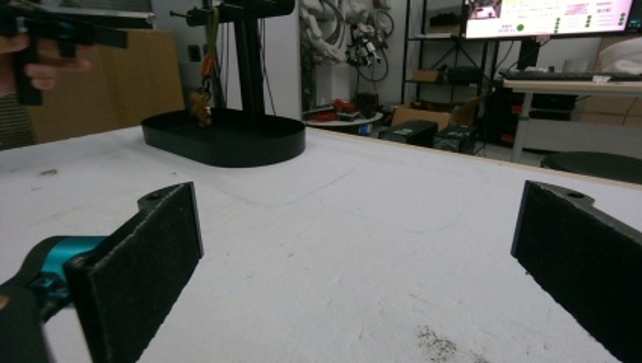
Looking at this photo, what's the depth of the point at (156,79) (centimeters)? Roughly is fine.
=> About 174 cm.
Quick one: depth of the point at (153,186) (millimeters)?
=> About 343 mm.
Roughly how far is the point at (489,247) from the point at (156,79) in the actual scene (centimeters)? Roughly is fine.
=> About 189 cm.
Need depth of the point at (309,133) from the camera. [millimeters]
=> About 536 mm.
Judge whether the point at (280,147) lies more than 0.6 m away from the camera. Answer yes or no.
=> No.
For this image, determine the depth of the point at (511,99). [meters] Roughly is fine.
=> About 2.41 m.
